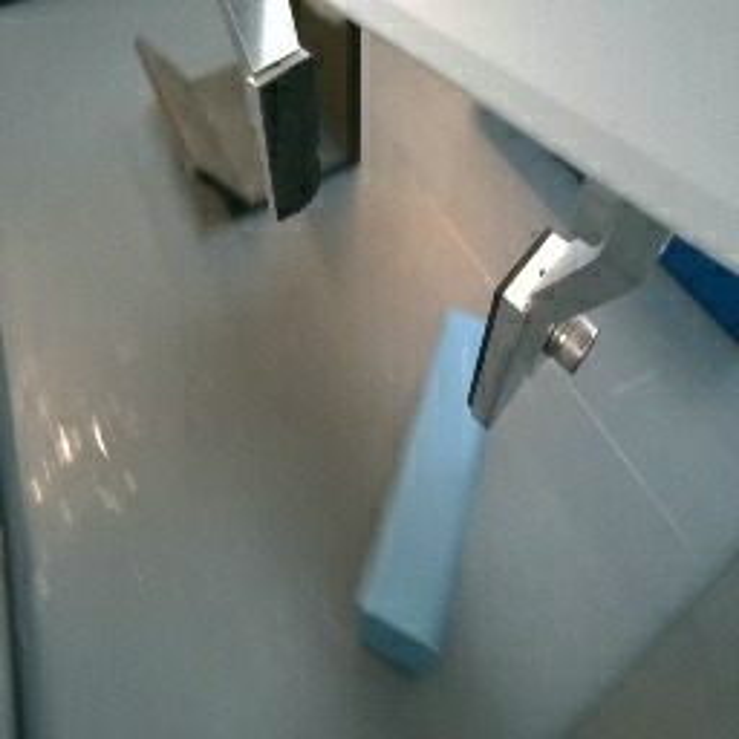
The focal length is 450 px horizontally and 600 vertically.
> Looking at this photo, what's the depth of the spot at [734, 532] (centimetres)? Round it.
Roughly 19 cm.
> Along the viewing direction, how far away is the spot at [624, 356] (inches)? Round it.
9 in from the camera.
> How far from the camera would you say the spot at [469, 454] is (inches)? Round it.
It's 6 in away.
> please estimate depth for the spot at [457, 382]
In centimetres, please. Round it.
It's roughly 18 cm from the lens.
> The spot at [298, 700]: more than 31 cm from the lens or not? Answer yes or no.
No
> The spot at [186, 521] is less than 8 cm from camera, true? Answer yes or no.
No
